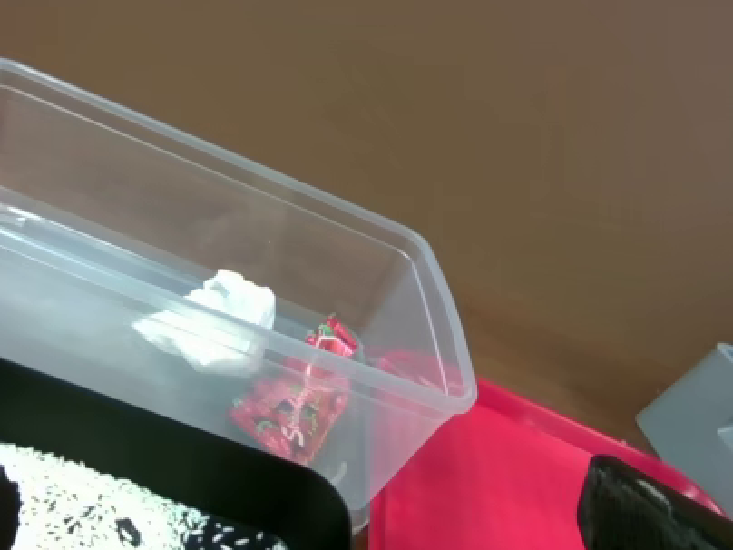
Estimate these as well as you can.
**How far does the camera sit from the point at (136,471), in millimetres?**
Roughly 265 millimetres from the viewpoint.

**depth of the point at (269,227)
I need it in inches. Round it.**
It's about 16 inches away.

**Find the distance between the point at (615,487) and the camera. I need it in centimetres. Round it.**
Depth: 9 centimetres.

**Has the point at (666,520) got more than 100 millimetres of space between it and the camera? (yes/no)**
No

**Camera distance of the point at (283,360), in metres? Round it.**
0.25 metres.

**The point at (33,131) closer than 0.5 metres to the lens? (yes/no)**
Yes

